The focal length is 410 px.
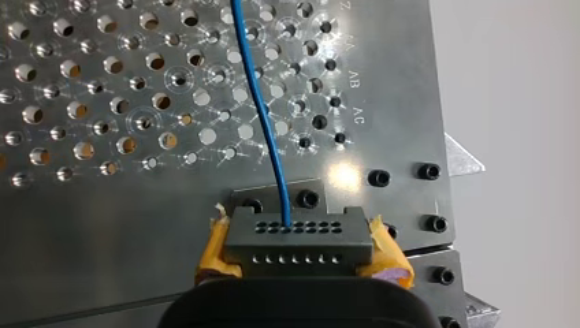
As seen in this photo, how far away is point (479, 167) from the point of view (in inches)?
10.30

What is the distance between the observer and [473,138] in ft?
0.89

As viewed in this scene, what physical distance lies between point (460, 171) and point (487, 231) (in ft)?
0.18

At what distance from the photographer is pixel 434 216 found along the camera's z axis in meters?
0.23

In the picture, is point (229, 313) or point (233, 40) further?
point (233, 40)

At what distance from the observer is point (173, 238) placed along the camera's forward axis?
21.2 centimetres

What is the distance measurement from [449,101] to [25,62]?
0.24 m

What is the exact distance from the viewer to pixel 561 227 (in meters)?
0.29

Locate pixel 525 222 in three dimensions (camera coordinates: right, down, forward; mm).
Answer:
(161, 32, 285)

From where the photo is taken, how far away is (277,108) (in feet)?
0.72

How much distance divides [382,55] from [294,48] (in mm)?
50

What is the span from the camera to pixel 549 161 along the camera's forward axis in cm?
28.7

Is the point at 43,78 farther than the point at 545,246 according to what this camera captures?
No

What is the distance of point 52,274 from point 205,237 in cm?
7.5

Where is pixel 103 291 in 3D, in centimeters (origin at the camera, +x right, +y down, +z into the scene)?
(-9.4, 5.8, 20.7)

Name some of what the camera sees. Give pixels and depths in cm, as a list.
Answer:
- connector [297,239]: 11.5 cm

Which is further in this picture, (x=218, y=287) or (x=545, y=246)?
(x=545, y=246)

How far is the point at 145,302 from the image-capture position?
0.21 meters
